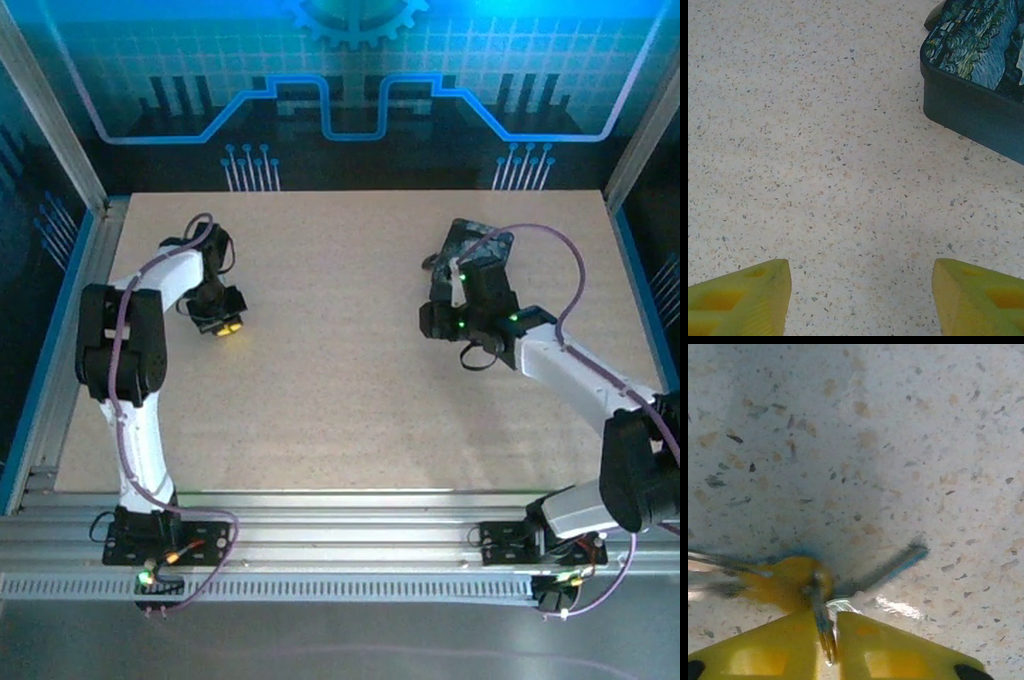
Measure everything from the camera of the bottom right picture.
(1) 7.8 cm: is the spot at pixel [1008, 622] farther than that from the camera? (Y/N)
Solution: Y.
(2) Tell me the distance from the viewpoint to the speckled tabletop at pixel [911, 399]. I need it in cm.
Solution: 7.6 cm or so.
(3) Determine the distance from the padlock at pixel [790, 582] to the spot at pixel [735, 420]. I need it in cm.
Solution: Straight line: 4.4 cm.
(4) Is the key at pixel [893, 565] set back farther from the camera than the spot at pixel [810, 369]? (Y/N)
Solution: Y.
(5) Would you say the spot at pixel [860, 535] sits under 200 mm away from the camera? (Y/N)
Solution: Y.
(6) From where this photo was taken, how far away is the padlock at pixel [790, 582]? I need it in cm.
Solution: The camera is 9.1 cm from the padlock at pixel [790, 582].
